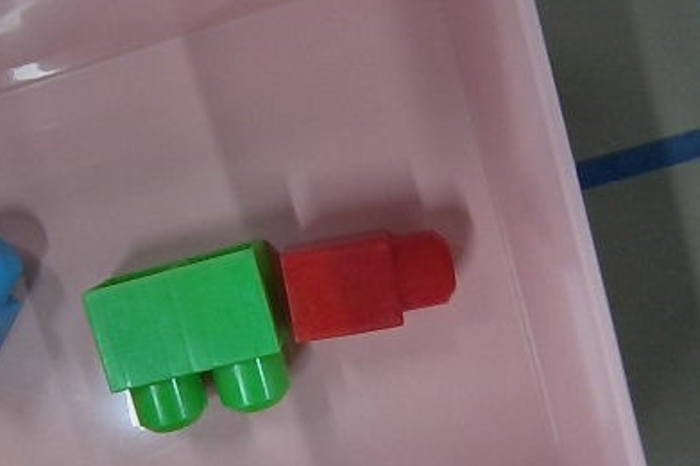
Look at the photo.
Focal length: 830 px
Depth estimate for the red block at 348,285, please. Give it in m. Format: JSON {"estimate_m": 0.280}
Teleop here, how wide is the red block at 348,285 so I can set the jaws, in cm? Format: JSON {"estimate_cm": 3.2}
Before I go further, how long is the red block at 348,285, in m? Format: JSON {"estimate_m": 0.058}
